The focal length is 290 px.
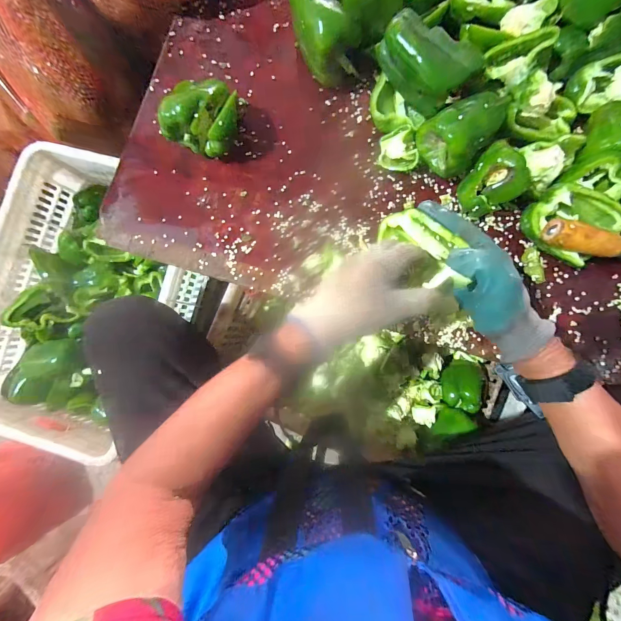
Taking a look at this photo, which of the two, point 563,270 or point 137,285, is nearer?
point 563,270

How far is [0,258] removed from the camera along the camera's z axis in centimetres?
55.4

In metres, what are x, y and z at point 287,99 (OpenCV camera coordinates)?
(-0.035, -0.316, 0.439)

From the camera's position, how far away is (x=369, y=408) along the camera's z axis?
49.9 cm

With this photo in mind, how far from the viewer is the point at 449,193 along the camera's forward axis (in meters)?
0.407

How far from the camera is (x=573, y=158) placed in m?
0.376

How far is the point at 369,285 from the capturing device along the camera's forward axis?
28.5 centimetres

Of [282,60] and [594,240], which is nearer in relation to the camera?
[594,240]

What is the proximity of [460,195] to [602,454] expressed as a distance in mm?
321

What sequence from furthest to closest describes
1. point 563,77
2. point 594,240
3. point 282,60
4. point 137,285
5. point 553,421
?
point 137,285
point 282,60
point 563,77
point 594,240
point 553,421

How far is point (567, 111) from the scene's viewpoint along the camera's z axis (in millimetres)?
385

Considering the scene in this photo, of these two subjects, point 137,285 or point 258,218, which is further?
point 137,285

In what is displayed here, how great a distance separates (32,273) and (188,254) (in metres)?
0.458

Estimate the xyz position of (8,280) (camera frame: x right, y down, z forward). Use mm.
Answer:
(-599, -61, 582)

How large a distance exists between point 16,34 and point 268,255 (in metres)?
0.513

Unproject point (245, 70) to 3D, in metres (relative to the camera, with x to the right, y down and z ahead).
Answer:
(-0.099, -0.366, 0.448)

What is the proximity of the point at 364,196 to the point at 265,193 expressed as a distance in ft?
0.468

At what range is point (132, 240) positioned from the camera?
434 mm

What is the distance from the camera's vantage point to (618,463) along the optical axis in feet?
0.835

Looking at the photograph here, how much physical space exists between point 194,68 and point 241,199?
219mm

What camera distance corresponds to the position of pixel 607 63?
0.361 metres

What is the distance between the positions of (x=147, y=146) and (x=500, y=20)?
0.516 m

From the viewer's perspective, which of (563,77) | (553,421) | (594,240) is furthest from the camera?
(563,77)
